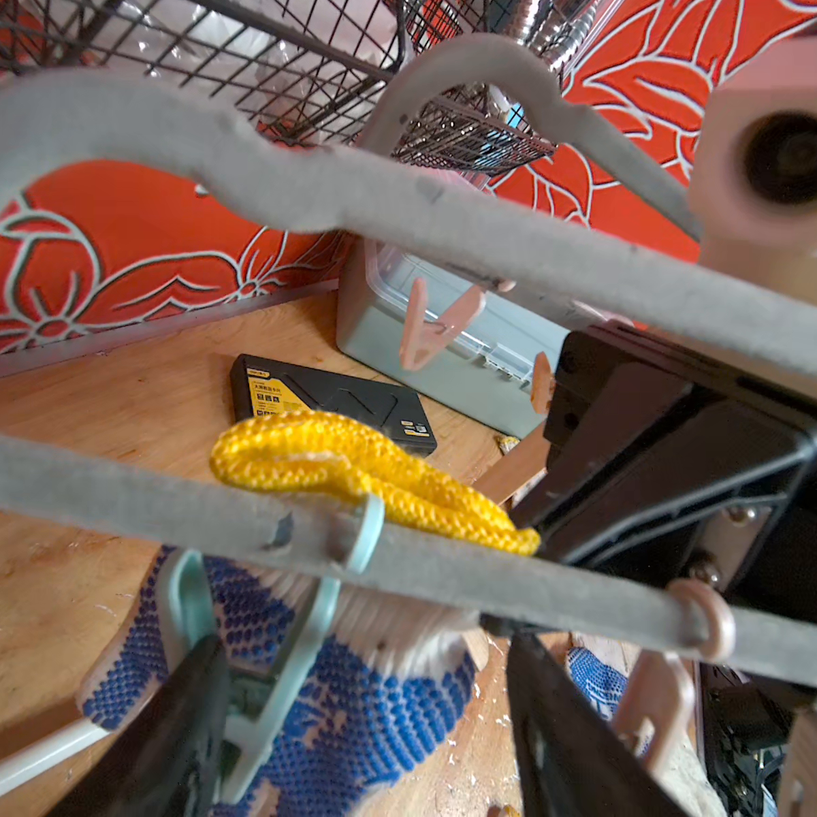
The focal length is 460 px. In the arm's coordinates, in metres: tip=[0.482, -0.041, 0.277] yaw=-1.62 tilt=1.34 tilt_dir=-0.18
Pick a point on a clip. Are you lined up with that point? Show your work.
Clip: at (294, 657)
Going straight down, the gripper lands at: (327, 681)
Offset right in the image: about -0.013 m
Offset up in the image: about -0.001 m
Image right, in the arm's axes = (cos(yaw), sin(yaw)) = (cos(-1.62), sin(-1.62)) = (-0.049, -0.999)
Image up, in the arm's axes = (-sin(yaw), cos(yaw)) = (0.999, -0.049)
Move = offset right * image right + offset up * image up = -0.013 * (-0.049, -0.999) + (-0.001) * (0.999, -0.049) = (0.000, 0.013) m
Goal = tip + move = (0.482, -0.041) + (0.000, 0.013) = (0.482, -0.028) m
Distance to move = sqrt(0.000^2 + 0.013^2) = 0.013 m
Lined up (within 0.02 m)? 0.013 < 0.02, so yes
